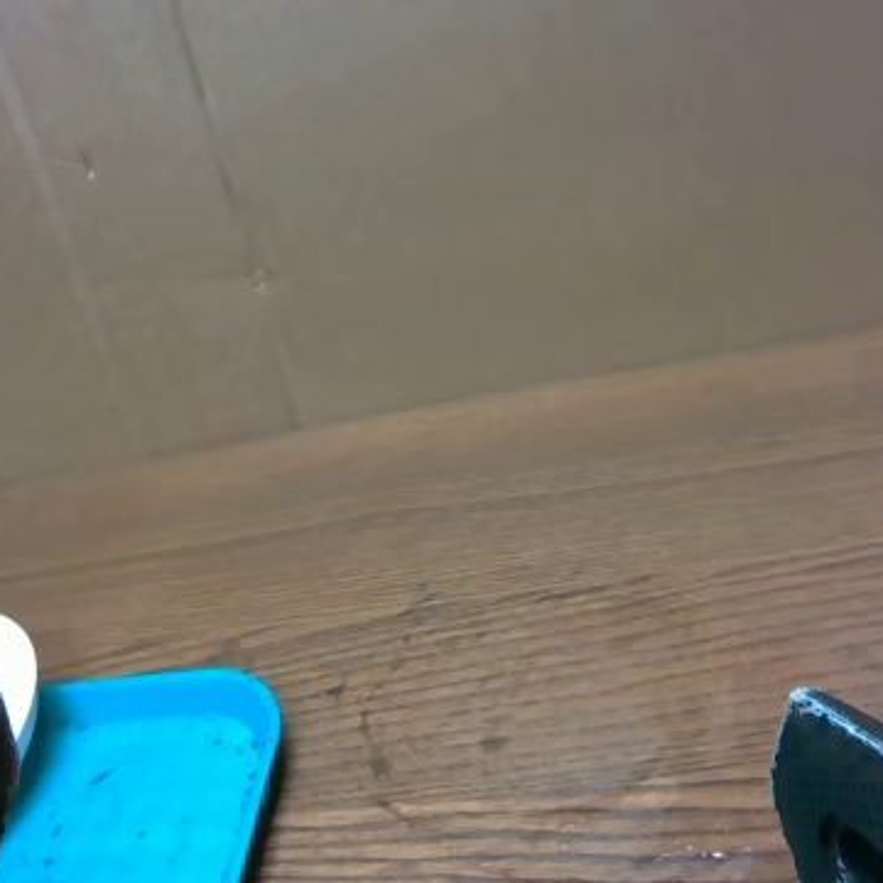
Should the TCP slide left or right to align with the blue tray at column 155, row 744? Compared with the jaws, the blue tray at column 155, row 744 is off to the left.
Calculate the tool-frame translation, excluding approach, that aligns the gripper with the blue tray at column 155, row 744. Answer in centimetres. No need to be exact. In the gripper's own frame, pointing the fingers straight at the blue tray at column 155, row 744 calls for a shift of 11 centimetres left and 21 centimetres down.
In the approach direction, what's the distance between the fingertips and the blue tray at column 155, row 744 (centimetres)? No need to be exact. The along-axis distance from the fingertips to the blue tray at column 155, row 744 works out to 20 centimetres.
